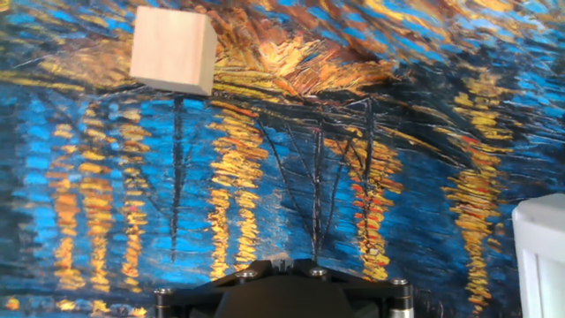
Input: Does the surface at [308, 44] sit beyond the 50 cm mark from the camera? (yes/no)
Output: No
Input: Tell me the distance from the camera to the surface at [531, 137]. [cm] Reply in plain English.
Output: 40.8 cm.
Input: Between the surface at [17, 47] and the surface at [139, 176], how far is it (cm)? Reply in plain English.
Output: Straight line: 17.7 cm.
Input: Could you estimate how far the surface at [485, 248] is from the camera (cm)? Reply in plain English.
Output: Somewhere near 40.6 cm.
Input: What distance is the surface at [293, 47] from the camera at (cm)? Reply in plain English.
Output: Around 40.2 cm.
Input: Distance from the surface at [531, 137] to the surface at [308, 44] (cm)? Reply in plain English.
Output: Straight line: 24.6 cm.
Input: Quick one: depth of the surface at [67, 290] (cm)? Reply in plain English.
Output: The surface at [67, 290] sits about 40.6 cm away.
